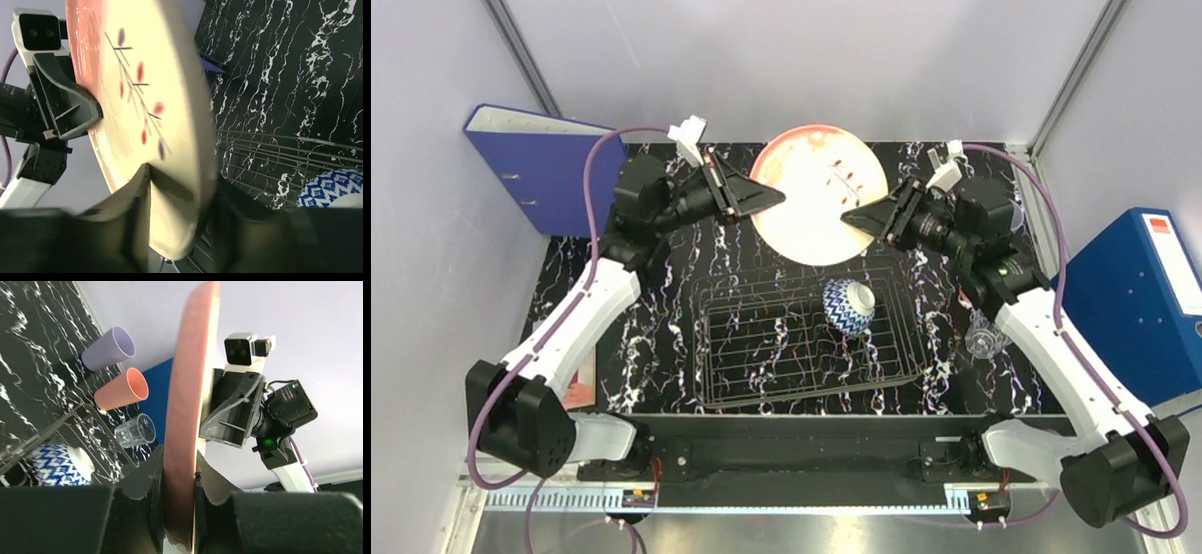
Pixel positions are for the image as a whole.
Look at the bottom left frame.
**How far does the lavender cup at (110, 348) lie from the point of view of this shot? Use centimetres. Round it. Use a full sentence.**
Seen from the camera, the lavender cup at (110, 348) lies at a depth of 55cm.

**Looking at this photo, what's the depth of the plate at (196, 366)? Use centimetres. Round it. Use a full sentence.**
The plate at (196, 366) is at a depth of 9cm.

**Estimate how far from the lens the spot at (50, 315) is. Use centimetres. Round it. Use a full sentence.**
Looking through the camera, the spot at (50, 315) is about 55cm away.

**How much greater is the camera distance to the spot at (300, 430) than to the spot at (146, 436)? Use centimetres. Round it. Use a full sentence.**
The front-to-back separation from the spot at (146, 436) back to the spot at (300, 430) is 19cm.

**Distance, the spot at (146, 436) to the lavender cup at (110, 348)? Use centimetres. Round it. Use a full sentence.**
The actual distance between the spot at (146, 436) and the lavender cup at (110, 348) is close to 24cm.

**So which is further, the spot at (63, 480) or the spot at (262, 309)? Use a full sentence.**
As for the spot at (63, 480) and the spot at (262, 309), the farther away is the spot at (262, 309).

